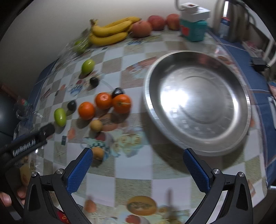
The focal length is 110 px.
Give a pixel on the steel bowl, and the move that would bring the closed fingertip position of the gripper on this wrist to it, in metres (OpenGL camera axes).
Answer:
(196, 102), offset (0.118, 0.069, -0.058)

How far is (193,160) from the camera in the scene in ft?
0.27

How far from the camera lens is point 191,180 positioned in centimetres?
14.0

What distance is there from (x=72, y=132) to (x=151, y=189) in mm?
218

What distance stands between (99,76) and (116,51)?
0.372ft

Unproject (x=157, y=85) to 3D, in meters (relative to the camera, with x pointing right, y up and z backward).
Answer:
(0.040, 0.067, -0.204)

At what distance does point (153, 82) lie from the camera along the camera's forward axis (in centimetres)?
19.6

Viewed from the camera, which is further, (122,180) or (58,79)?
(58,79)

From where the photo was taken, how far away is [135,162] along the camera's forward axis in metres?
0.17

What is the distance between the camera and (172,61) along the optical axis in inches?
8.21

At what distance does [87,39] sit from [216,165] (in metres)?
0.58

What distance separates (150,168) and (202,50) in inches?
13.74

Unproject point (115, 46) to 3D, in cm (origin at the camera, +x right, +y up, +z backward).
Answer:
(-7.9, 25.5, -30.8)

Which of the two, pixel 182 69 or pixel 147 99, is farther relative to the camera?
pixel 182 69

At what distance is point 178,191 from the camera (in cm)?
13.7

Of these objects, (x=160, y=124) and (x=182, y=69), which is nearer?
(x=160, y=124)

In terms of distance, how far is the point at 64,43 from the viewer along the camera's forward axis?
1.264 ft

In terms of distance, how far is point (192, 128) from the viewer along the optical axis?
6.78 inches
